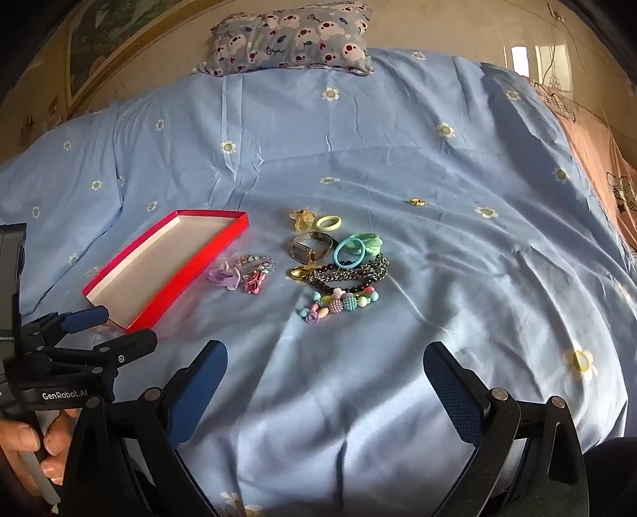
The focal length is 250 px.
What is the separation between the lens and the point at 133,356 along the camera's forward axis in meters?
0.12

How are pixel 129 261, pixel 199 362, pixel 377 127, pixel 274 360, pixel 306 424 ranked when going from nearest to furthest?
pixel 199 362
pixel 306 424
pixel 274 360
pixel 129 261
pixel 377 127

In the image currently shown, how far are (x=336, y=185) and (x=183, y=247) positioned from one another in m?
0.33

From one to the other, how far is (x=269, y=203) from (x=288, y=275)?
234mm

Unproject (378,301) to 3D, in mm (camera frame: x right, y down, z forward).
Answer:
(52, 27, 232)

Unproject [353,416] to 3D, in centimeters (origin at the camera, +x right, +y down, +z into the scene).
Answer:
(1.9, 9.5, 14.1)

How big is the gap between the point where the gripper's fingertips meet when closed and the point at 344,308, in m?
0.10

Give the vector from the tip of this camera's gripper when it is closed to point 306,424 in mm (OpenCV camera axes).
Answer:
(-13, 66, 13)

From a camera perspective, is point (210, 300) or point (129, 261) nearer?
point (210, 300)

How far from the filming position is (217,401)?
0.16m

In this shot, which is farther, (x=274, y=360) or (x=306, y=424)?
(x=274, y=360)

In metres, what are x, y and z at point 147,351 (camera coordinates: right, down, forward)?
(-0.124, 0.055, 0.132)

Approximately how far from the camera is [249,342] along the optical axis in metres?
0.20

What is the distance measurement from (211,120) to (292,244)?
0.57m

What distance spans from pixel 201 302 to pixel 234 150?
51.6 centimetres

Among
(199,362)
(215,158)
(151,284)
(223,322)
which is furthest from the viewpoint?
(215,158)

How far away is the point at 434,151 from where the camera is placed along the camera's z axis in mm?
503

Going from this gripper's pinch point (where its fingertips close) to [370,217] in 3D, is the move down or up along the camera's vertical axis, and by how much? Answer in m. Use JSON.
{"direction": "up", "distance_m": 0.119}

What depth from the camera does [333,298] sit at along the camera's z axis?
9.28 inches

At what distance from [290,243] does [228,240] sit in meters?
0.11

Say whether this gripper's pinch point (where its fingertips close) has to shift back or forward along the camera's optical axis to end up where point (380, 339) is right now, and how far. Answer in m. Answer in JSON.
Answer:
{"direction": "forward", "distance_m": 0.062}

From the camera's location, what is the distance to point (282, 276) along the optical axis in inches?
11.58

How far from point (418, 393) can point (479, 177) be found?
0.53 m

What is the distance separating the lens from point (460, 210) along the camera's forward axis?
1.190 feet

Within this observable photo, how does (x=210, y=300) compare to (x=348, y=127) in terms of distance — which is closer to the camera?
(x=210, y=300)

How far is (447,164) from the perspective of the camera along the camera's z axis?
19.14 inches

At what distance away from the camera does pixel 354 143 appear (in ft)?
1.83
